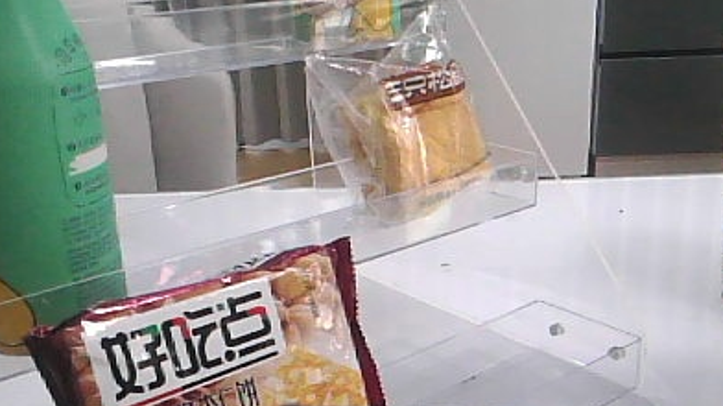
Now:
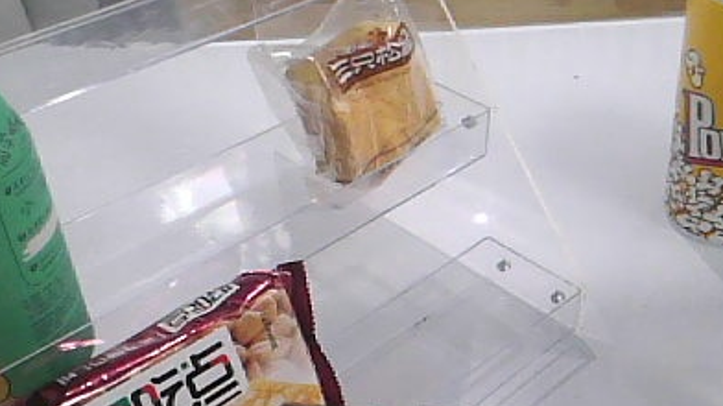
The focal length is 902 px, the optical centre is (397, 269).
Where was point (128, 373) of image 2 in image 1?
[161, 302]
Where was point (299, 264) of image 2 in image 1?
[346, 244]
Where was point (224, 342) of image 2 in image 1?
[263, 293]
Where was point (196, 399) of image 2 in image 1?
[229, 347]
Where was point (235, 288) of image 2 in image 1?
[279, 254]
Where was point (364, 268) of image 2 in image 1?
[409, 343]
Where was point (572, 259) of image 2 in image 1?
[629, 338]
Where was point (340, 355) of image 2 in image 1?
out of view
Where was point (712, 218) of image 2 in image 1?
out of view
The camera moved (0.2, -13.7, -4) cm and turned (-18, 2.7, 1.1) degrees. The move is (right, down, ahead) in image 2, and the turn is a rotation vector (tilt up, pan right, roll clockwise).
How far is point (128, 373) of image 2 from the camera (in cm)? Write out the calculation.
In image 1: (161, 302)
Lens distortion: small
With the camera's turn undone = (161, 302) rotated by (18, -2.7, -1.1) degrees = (102, 16)
Shift in y = 16 − 373 = -357 px
Pixels from centre = 16 − 269 = -253 px
Depth = (focal length × move down − pixels from centre × move ahead) ÷ shift = (902 × (-13.7) − (-253) × (-4)) ÷ (-357) = (-12357.4 − 1012) ÷ (-357) = -13369.4 ÷ (-357) = 37.4 cm
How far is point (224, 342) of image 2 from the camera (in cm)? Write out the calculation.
In image 1: (263, 293)
Lens distortion: small
With the camera's turn undone = (263, 293) rotated by (18, -2.7, -1.1) degrees = (210, 4)
Shift in y = 4 − 342 = -338 px
Pixels from centre = 4 − 269 = -265 px
Depth = (focal length × move down − pixels from centre × move ahead) ÷ shift = (902 × (-13.7) − (-265) × (-4)) ÷ (-338) = (-12357.4 − 1060) ÷ (-338) = -13417.4 ÷ (-338) = 39.7 cm
